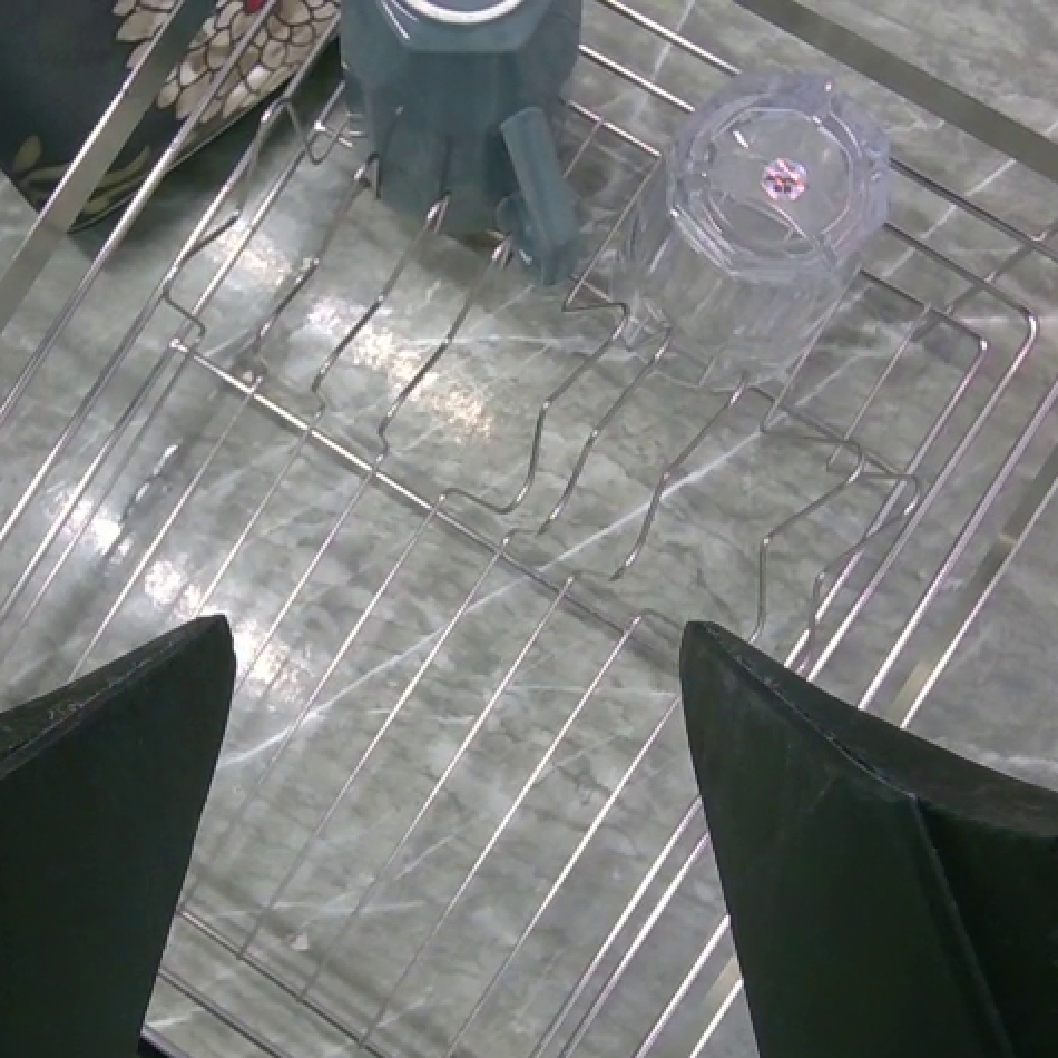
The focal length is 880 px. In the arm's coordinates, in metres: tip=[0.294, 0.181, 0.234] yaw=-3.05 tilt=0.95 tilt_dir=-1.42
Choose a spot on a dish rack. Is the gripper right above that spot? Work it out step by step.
Dish rack: at (457, 513)
Where the gripper would land: (523, 612)
Offset right in the image: about -0.028 m
Offset up in the image: about 0.042 m
Image right, in the arm's axes = (cos(yaw), sin(yaw)) = (cos(-3.05), sin(-3.05)) = (-0.996, -0.091)
Image up, in the arm's axes = (-sin(yaw), cos(yaw)) = (0.091, -0.996)
Move = offset right * image right + offset up * image up = -0.028 * (-0.996, -0.091) + 0.042 * (0.091, -0.996) = (0.032, -0.039) m
New position = tip + move = (0.294, 0.181) + (0.032, -0.039) = (0.326, 0.142) m
Distance to move = sqrt(0.032^2 + (-0.039)^2) = 0.050 m
Lined up (within 0.02 m)? 0.050 >= 0.02, so no
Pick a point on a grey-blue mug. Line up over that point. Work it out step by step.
Grey-blue mug: at (453, 79)
Where the gripper would land: (523, 612)
Offset right in the image: about -0.013 m
Offset up in the image: about 0.156 m
Image right, in the arm's axes = (cos(yaw), sin(yaw)) = (cos(-3.05), sin(-3.05)) = (-0.996, -0.091)
Image up, in the arm's axes = (-sin(yaw), cos(yaw)) = (0.091, -0.996)
Move = offset right * image right + offset up * image up = -0.013 * (-0.996, -0.091) + 0.156 * (0.091, -0.996) = (0.027, -0.154) m
New position = tip + move = (0.294, 0.181) + (0.027, -0.154) = (0.321, 0.027) m
Distance to move = sqrt(0.027^2 + (-0.154)^2) = 0.156 m
Already lined up (within 0.02 m)? 0.156 >= 0.02, so no
